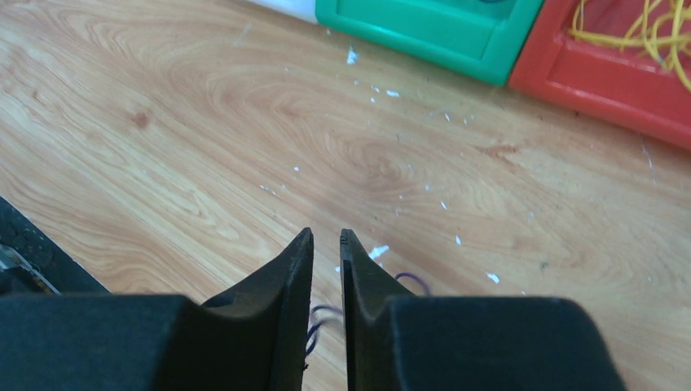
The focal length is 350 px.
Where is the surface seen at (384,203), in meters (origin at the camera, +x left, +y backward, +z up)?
(-0.025, -0.210, -0.006)

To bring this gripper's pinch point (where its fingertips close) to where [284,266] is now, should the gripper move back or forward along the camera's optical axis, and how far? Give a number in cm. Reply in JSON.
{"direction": "back", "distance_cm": 4.9}

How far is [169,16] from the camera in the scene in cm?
29.7

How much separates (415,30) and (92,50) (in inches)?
11.60

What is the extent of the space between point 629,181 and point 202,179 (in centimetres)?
25.7

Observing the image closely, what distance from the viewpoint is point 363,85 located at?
232 mm

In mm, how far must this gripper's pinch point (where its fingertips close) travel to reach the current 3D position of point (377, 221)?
65

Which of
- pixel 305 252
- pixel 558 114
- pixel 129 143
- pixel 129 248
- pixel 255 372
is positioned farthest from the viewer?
pixel 129 143

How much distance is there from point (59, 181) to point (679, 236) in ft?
1.36

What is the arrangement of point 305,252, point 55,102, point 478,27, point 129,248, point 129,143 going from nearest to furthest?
point 305,252 < point 478,27 < point 129,248 < point 129,143 < point 55,102

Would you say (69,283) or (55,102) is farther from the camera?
(55,102)

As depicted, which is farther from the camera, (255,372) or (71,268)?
(71,268)

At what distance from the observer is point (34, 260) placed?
0.28 m

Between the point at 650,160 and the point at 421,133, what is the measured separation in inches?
4.64

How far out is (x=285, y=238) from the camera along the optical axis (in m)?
0.22

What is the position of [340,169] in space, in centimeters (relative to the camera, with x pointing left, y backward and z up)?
(0.1, -22.2, 1.6)

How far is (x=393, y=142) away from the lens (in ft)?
0.71

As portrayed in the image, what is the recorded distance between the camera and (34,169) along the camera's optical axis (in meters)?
0.29

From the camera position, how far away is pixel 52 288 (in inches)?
10.67

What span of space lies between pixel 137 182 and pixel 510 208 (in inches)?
10.12

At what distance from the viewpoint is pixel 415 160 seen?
8.32 inches

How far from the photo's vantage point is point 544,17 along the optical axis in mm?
154

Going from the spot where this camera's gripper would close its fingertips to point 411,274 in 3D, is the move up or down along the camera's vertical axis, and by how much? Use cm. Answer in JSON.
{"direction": "down", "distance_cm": 2.6}

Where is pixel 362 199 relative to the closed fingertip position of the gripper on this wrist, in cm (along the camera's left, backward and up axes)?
(-1.8, -6.5, 1.6)

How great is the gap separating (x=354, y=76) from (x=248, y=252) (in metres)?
0.14

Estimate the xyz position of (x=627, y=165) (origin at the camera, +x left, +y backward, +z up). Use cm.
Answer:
(-14.9, -18.1, 1.5)
